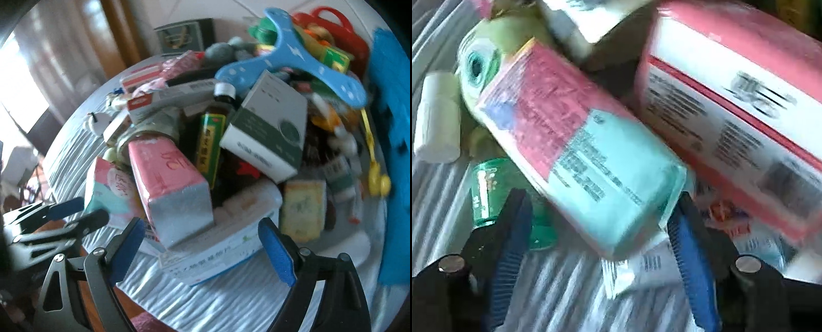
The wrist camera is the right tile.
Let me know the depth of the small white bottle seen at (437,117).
The small white bottle seen at (437,117) sits about 16.6 cm away.
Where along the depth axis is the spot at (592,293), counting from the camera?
It's about 17.8 cm away.
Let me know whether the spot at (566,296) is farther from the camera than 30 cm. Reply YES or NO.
NO
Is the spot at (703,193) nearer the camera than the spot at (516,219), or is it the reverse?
I'd say the spot at (516,219).
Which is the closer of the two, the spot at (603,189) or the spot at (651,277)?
It's the spot at (603,189).
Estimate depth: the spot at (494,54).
About 14.8 cm from the camera.
